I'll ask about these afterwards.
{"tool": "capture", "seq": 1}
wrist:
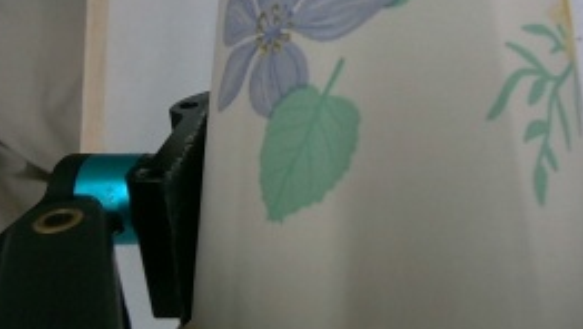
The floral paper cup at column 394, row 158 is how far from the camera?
6.5 cm.

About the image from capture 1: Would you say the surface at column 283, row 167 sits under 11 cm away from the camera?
Yes.

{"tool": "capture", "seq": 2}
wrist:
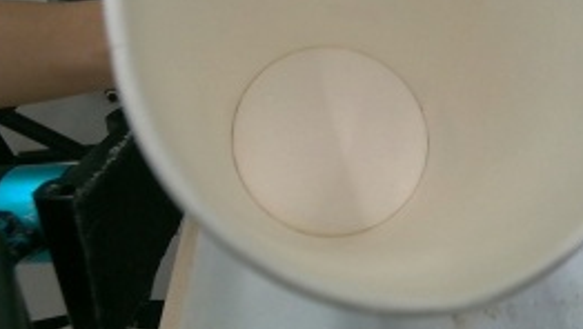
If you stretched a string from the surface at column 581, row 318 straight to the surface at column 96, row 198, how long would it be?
22.5 cm.

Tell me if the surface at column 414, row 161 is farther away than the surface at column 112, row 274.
Yes.

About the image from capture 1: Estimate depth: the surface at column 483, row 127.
6.5 cm.

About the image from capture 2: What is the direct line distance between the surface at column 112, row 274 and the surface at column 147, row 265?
1.1 cm.

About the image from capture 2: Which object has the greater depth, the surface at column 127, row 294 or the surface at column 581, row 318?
The surface at column 581, row 318.

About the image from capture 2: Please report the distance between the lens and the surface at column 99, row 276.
7.3 cm.

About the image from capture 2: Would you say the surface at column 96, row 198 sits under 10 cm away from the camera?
Yes.

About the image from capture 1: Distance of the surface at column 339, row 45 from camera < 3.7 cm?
No.

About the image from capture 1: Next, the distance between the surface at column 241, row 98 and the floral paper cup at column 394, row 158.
2.7 cm.

